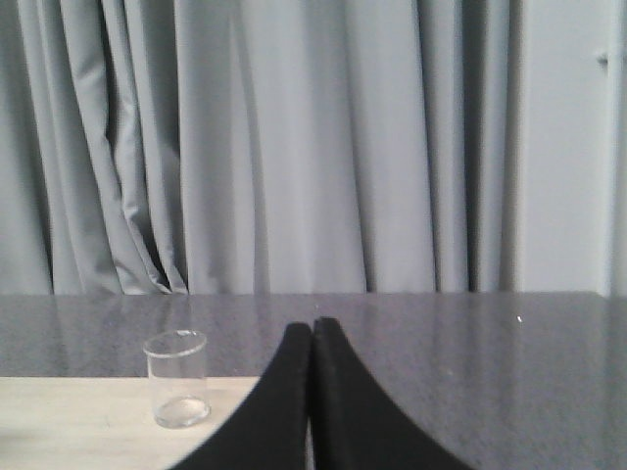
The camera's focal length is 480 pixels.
Question: Depth to point (555, 112), please. In metres, please.
Answer: 0.726 m.

Question: Depth to point (304, 127), please. In metres, please.
Answer: 0.743 m.

Question: Depth to point (448, 217), please. In metres, please.
Answer: 0.762 m.

